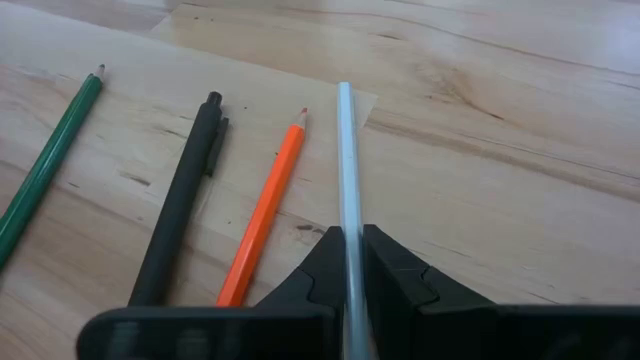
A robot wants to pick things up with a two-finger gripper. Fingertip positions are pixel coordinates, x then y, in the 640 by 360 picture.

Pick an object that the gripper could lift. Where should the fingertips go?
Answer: [[152, 180], [227, 185]]

